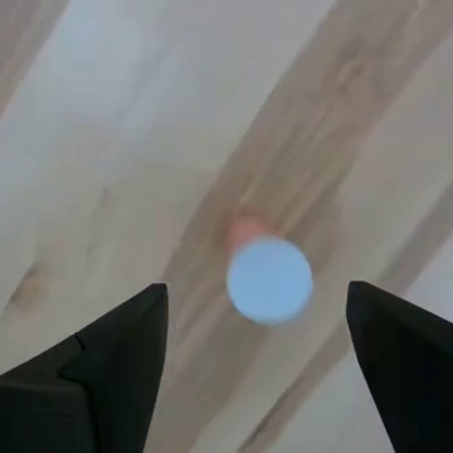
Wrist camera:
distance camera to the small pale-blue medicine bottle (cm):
13
